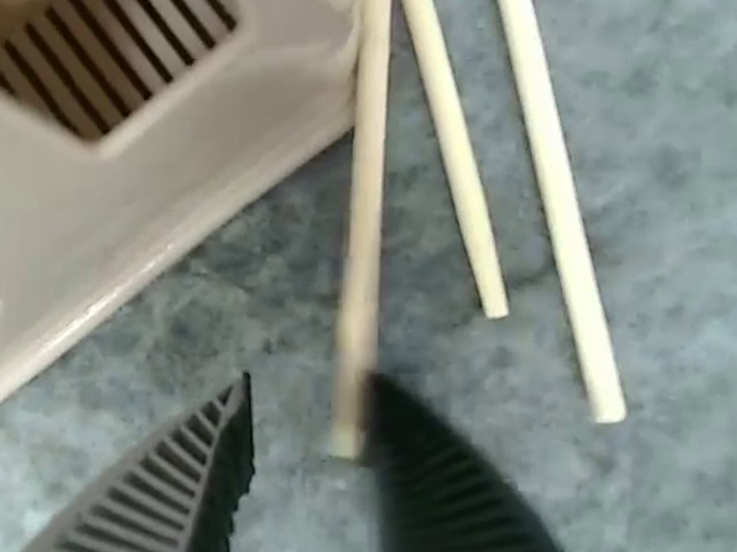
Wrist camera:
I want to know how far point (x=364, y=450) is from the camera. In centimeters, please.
12.9 cm
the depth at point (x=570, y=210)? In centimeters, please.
13.2 cm
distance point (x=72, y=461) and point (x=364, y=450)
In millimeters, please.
60 mm
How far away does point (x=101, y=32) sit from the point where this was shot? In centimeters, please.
13.7 cm
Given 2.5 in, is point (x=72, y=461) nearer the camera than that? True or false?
False
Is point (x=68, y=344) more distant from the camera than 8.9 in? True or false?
False
